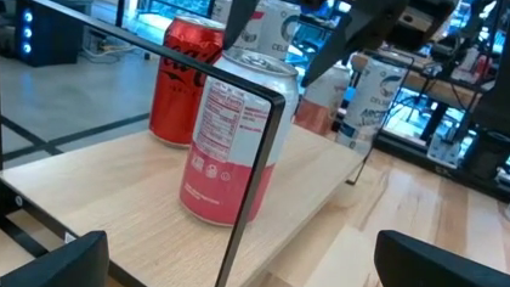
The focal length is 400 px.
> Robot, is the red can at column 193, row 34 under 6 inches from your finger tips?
No
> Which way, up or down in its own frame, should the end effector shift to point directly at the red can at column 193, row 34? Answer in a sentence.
In the tool frame, the vertical direction toward the red can at column 193, row 34 is up.
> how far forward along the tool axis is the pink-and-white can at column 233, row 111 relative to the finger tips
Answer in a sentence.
Depth-wise, along the approach, the pink-and-white can at column 233, row 111 lies in front of the fingers by 178 millimetres.
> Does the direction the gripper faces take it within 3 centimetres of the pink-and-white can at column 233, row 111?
Yes
